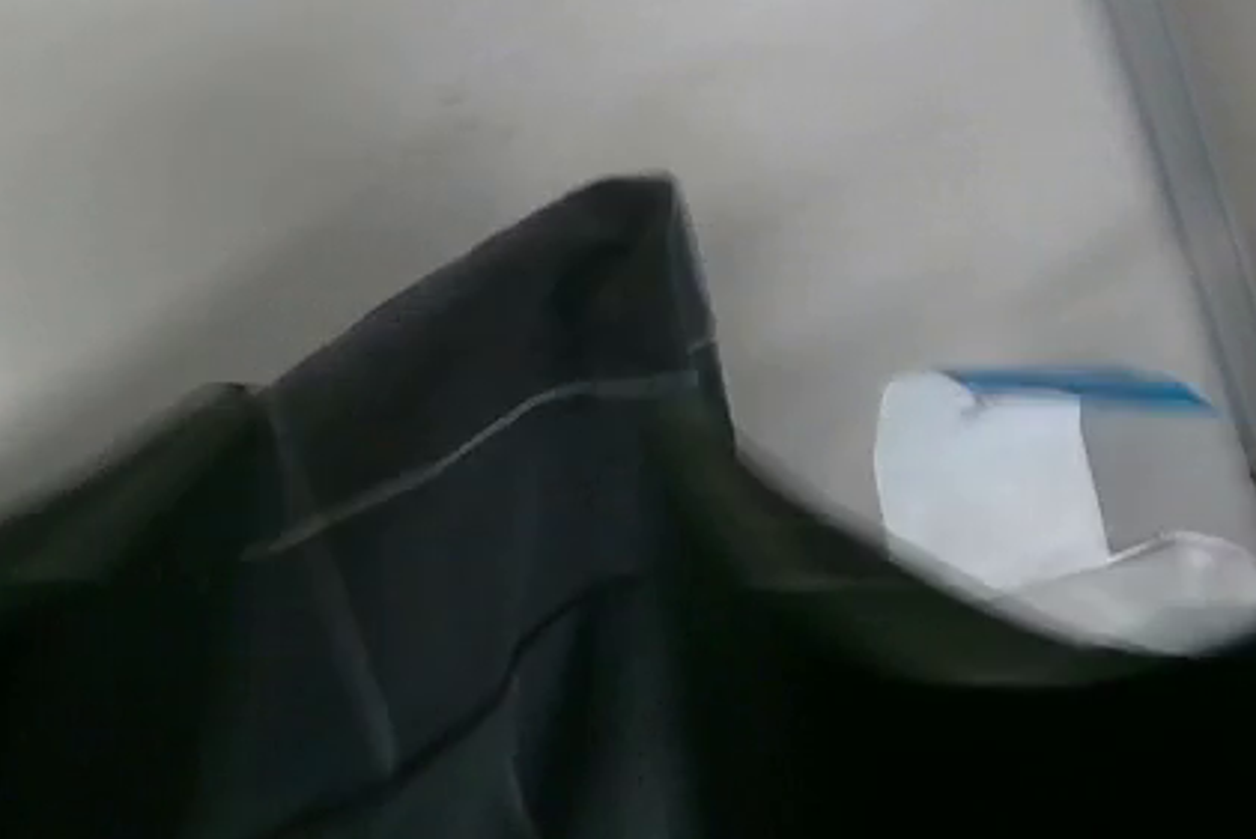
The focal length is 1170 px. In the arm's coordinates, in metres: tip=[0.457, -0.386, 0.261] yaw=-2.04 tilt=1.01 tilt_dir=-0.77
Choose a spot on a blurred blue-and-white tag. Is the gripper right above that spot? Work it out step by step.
Blurred blue-and-white tag: pixel (1030, 470)
Where the gripper would land: (173, 383)
Gap right in the image ≈ 0.354 m
Gap up in the image ≈ -0.038 m
Image right, in the arm's axes = (cos(yaw), sin(yaw)) = (cos(-2.04), sin(-2.04)) = (-0.452, -0.892)
Image up, in the arm's axes = (-sin(yaw), cos(yaw)) = (0.892, -0.452)
Move = gap right × image right + gap up × image up = 0.354 × (-0.452, -0.892) + (-0.038) × (0.892, -0.452) = (-0.194, -0.299) m
Target = tip + move = (0.457, -0.386) + (-0.194, -0.299) = (0.263, -0.685) m
Length of the move = √((-0.194)² + (-0.299)²) = 0.356 m
Lined up (within 0.02 m)? 0.356 ≥ 0.02, so no
